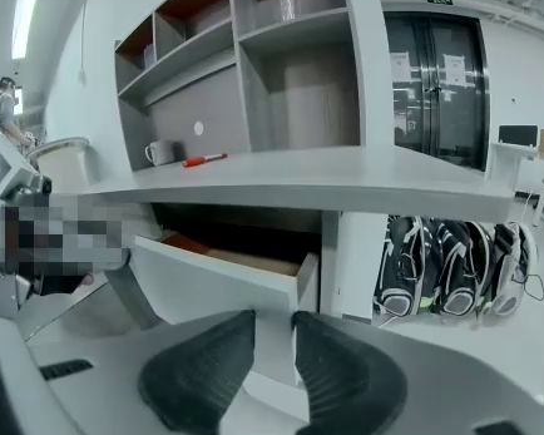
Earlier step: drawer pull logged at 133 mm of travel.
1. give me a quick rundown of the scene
A gripper is facing a white desk with an open drawer under the top and grey shelving above it. A mug and a red marker-like item sit on the desktop. Black and white bags or packs are on the floor to the right, with dark glass doors behind.
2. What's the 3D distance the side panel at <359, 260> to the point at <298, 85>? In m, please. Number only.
0.547
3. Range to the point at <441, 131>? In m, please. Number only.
2.136
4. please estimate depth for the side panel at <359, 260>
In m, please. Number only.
0.568
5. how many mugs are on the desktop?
Just one
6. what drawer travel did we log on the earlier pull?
133 mm
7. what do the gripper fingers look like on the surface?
They're dark with a ribbed, ridged texture.
